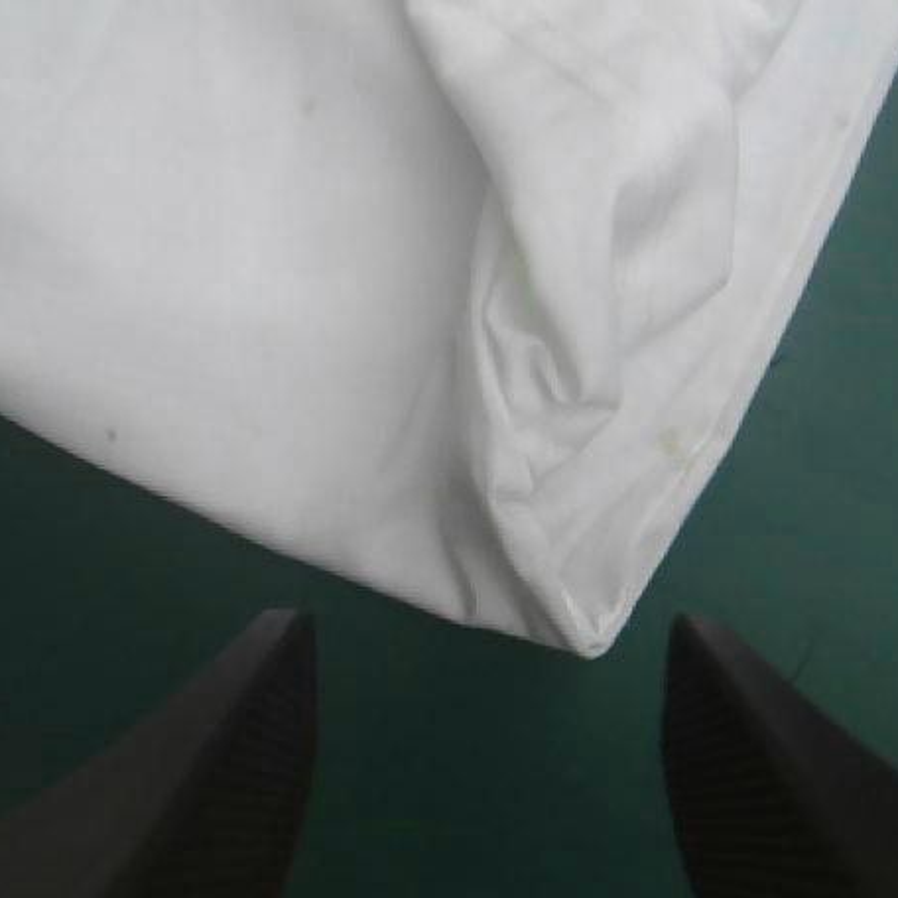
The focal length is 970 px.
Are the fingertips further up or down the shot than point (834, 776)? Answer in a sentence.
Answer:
The fingertips are further up in the shot.
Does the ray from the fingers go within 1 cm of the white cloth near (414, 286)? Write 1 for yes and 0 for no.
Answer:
0
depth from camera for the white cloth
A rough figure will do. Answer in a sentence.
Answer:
It's 20 cm away.
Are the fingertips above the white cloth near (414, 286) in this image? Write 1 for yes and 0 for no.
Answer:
0.
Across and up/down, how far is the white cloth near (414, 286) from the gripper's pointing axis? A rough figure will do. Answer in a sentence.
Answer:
It's 2 cm left and 3 cm up.
